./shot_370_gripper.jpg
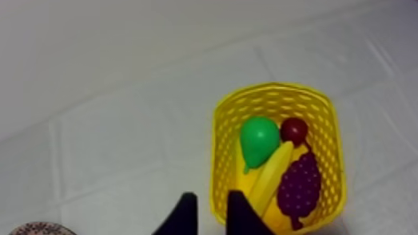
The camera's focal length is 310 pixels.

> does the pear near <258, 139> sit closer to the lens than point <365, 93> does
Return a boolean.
true
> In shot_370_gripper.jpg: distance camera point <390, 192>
43.4 cm
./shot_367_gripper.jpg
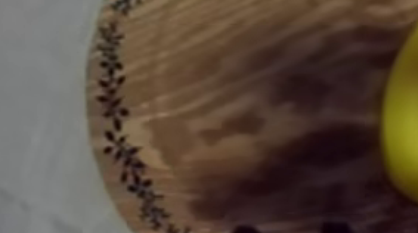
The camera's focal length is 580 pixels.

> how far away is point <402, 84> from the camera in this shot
30.1 cm
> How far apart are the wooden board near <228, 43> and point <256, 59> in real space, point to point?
2.3 cm
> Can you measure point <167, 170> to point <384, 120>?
14.8 cm
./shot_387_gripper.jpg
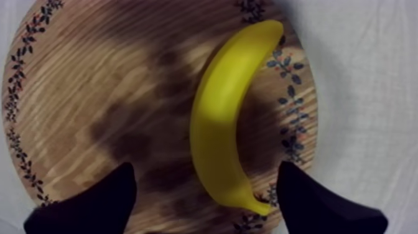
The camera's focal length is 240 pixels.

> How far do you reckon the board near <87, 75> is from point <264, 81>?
14.4 cm
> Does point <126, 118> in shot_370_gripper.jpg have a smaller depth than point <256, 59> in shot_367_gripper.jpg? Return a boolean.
false
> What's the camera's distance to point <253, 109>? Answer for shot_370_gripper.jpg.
48.8 cm
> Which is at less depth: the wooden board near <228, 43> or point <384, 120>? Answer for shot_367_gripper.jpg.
point <384, 120>
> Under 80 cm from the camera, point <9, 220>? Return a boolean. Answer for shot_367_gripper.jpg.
true
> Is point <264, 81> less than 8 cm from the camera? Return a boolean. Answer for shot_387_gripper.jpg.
false
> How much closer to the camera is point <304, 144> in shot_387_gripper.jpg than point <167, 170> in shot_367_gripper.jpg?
19.9 cm
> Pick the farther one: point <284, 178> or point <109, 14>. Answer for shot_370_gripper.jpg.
point <109, 14>
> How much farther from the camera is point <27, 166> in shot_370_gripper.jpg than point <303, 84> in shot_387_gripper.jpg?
40.5 cm
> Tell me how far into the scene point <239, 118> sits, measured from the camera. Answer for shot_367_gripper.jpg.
36.9 cm
